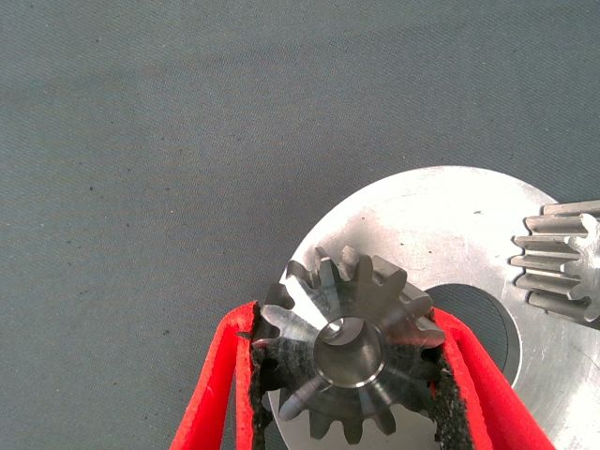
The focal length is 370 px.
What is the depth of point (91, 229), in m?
0.135
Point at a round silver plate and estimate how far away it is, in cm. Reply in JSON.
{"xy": [444, 222], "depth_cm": 13.6}
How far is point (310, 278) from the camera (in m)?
0.086
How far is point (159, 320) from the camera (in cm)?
13.7
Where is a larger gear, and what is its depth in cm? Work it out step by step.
Location: (352, 366)
Endpoints: (272, 371), (429, 313)
Size in pixels = √((429 − 272)² + (371 − 313)²) = 167 px
Physical size ≈ 3.8 cm
Distance = focal length × physical size / size in pixels = 370 × 3.8 / 167 = 8.4 cm
